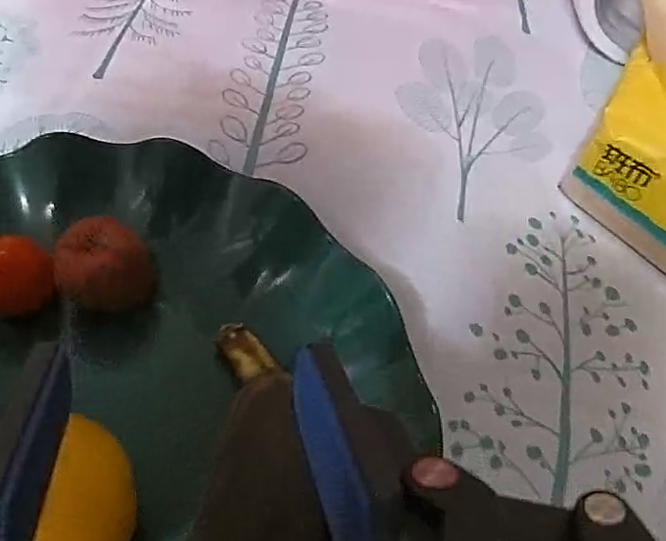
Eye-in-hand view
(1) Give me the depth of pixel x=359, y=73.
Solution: 276 millimeters
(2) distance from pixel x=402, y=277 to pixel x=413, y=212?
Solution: 30 millimeters
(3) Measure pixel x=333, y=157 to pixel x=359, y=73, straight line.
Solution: 55 millimeters
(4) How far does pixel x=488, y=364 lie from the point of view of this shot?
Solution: 211 millimeters
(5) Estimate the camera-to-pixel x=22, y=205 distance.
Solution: 204 millimeters
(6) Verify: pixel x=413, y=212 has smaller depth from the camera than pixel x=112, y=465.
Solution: No
